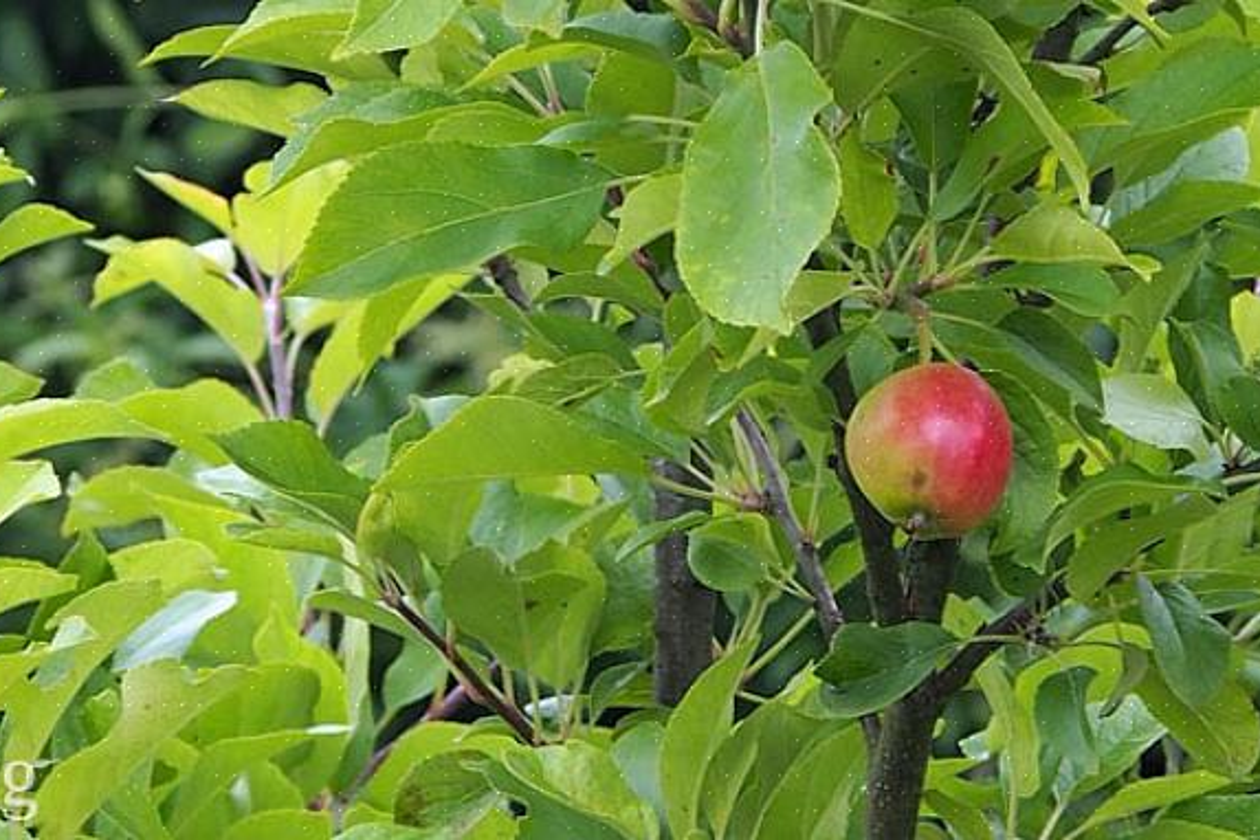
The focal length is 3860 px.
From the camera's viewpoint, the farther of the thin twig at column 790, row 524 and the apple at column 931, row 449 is the thin twig.
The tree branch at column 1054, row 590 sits five feet from the camera.
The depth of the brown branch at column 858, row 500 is four feet.
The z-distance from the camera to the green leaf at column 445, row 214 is four feet.
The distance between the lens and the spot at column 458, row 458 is four feet.
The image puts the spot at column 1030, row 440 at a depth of four feet.
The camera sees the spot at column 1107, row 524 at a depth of four feet.
